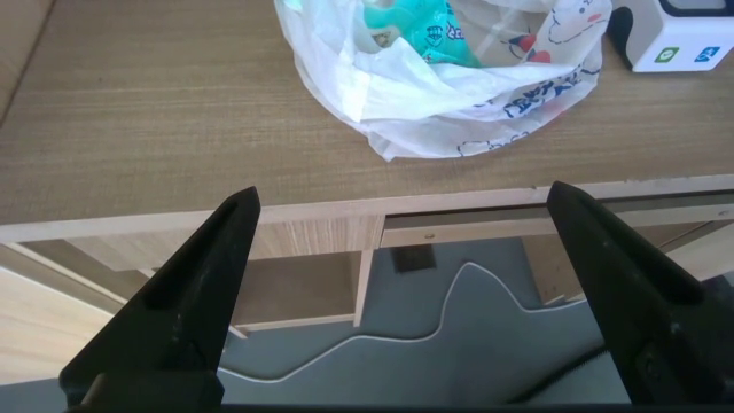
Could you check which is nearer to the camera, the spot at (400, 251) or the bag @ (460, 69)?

the bag @ (460, 69)

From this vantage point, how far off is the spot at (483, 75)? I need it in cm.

26.8 cm

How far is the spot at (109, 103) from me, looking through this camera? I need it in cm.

31.7 cm

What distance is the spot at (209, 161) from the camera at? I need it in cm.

29.7 cm

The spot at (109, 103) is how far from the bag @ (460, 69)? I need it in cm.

29.5 cm

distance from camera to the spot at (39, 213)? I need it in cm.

26.5 cm

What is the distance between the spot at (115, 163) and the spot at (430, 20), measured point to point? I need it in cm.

27.2 cm

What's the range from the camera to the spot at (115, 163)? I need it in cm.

28.8 cm

